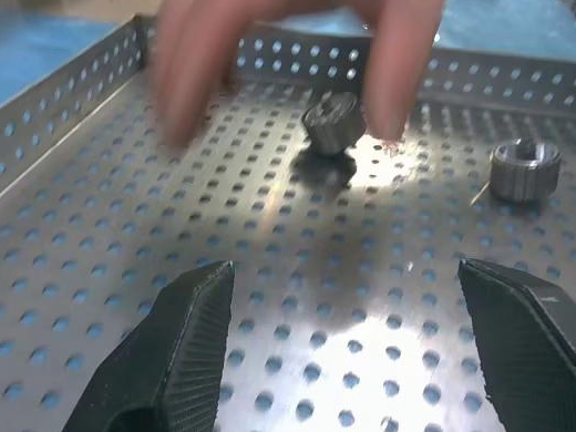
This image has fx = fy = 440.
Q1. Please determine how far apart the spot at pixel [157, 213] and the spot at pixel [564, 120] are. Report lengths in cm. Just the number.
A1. 29.9

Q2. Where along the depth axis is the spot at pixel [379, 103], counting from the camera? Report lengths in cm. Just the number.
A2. 16.2

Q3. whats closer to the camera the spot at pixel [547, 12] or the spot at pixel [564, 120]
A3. spot at pixel [564, 120]

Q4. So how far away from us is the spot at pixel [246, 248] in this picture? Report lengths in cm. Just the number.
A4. 21.1

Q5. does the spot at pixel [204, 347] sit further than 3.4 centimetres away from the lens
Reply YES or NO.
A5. YES.

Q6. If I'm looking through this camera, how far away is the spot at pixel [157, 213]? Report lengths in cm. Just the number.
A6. 22.8

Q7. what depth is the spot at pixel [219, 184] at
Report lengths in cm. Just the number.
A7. 24.9

